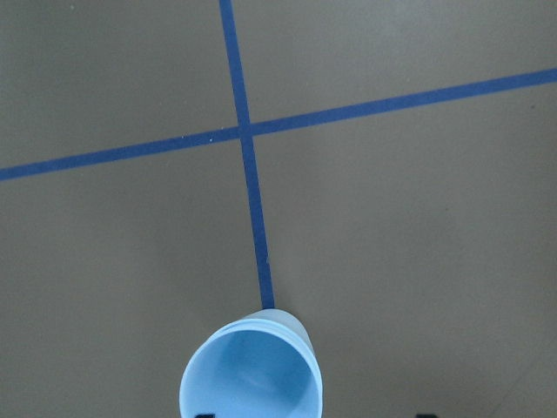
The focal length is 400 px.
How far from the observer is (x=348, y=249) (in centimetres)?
30.8

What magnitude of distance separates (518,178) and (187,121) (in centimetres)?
25.8

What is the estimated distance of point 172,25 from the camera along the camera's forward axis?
330 millimetres

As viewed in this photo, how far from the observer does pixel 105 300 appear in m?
0.327

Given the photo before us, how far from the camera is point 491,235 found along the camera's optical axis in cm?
29.8

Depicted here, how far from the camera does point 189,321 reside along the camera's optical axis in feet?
1.048

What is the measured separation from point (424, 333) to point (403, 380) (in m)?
0.039

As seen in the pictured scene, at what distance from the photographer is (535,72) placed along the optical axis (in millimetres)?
299

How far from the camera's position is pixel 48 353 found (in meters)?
0.331

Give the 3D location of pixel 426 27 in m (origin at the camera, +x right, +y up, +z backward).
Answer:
(0.114, 0.139, -0.309)

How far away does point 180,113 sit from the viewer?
327mm

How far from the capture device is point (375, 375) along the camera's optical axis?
303mm

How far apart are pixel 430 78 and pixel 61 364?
373 mm

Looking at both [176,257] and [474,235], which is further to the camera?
[176,257]

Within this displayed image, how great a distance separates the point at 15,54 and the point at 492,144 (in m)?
0.399

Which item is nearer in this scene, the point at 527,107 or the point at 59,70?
the point at 527,107

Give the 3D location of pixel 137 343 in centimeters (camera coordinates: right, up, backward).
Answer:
(-11.4, -11.0, -32.3)

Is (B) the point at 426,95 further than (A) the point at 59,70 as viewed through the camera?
No

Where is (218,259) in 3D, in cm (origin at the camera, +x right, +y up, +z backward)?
(-4.7, -4.1, -31.9)

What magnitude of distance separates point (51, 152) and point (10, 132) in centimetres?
4.2

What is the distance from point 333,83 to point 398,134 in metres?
0.064
